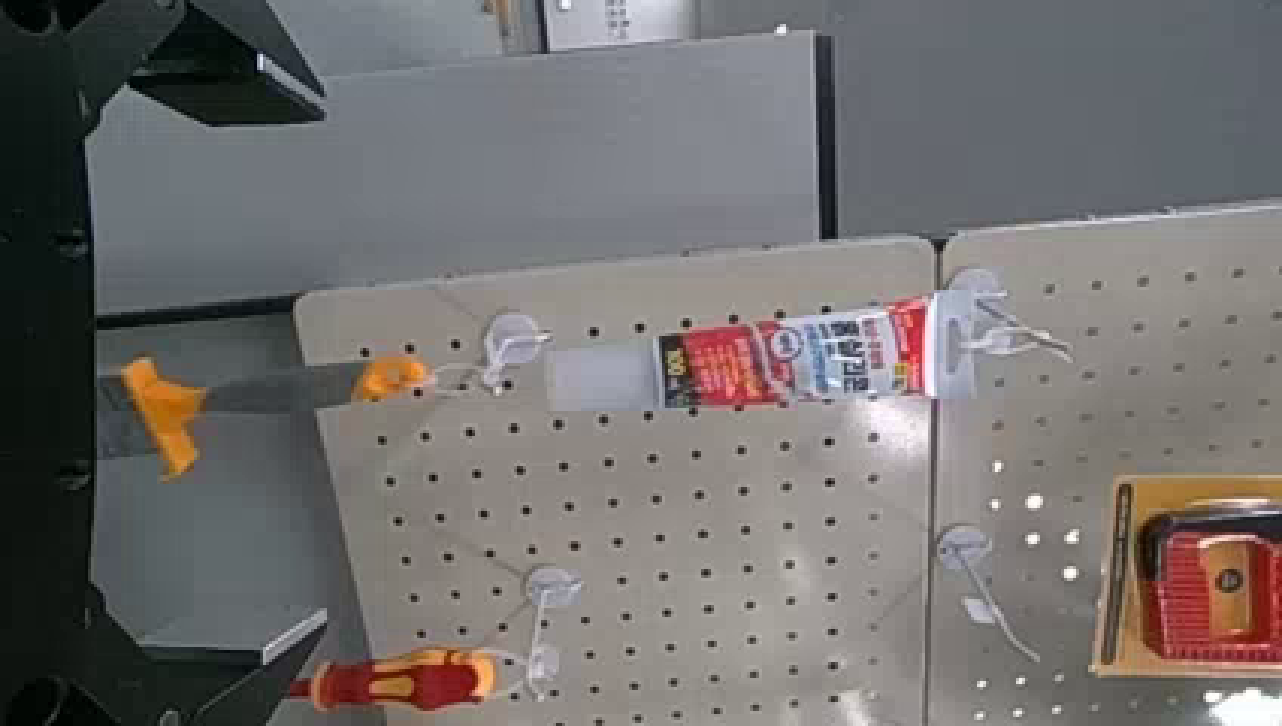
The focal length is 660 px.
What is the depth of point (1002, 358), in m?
0.42
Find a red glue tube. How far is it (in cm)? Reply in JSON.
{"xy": [884, 349], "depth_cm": 30.9}
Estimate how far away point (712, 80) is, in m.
0.40
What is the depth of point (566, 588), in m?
0.45
